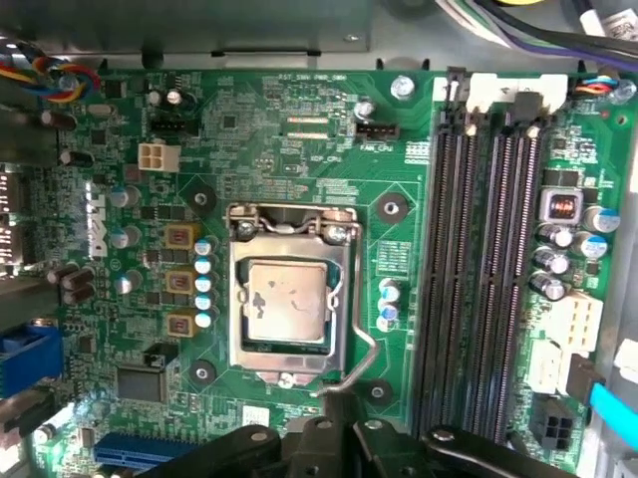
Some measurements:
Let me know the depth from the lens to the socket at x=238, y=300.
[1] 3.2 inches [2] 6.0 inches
[2]
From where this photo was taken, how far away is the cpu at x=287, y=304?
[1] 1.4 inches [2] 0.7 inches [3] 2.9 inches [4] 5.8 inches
[4]
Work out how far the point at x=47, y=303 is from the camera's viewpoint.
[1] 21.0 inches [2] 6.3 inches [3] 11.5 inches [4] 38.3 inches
[2]
